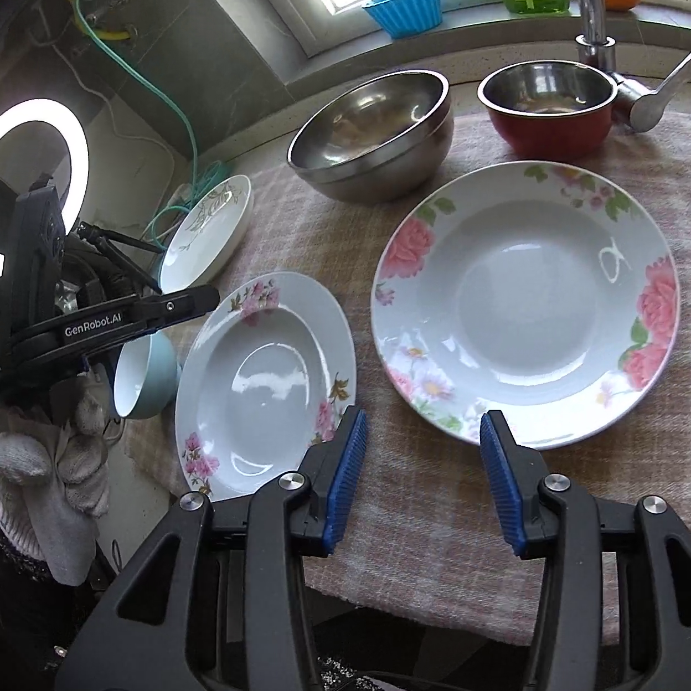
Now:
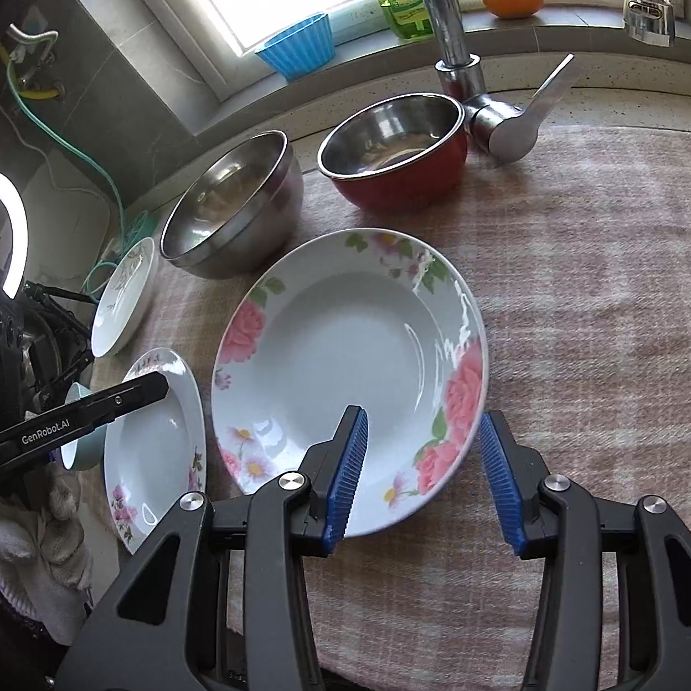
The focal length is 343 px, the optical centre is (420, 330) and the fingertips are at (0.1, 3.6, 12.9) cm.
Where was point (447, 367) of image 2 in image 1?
[633, 287]
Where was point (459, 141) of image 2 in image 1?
[610, 106]
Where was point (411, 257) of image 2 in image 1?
[593, 191]
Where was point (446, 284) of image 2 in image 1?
[630, 214]
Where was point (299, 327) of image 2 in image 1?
[466, 249]
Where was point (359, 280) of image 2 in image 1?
[535, 208]
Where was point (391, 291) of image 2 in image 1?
[571, 219]
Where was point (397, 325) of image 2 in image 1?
[574, 251]
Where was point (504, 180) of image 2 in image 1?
[637, 146]
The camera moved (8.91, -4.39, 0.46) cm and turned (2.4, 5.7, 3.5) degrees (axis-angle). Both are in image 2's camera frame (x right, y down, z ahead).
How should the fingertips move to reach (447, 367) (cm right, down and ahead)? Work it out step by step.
Same point in image 1: (633, 287)
Lens distortion: too large to triangulate
Depth ~ 17.0 cm
Right of the camera = (x - centre x) * depth / focal length = (447 - 420) * 17.0 / 343 = 1.3 cm
Down from the camera = (y - centre y) * depth / focal length = (367 - 330) * 17.0 / 343 = 1.8 cm
Offset = (right, down, depth) - fingertips = (1.3, 1.8, 17.0) - (0.1, 3.6, 12.9) = (1.2, -1.8, 4.1) cm
Would the fingertips close on that exact spot? no
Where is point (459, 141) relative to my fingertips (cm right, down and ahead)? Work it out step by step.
Same point in image 1: (610, 106)
Lens distortion: too large to triangulate
Depth ~ 19.7 cm
Right of the camera ~ 2.5 cm
Down from the camera ~ -12.3 cm
Offset = (right, down, depth) - fingertips = (2.5, -12.3, 19.7) - (0.1, 3.6, 12.9) = (2.4, -15.9, 6.8) cm
Would the fingertips close on that exact spot? no
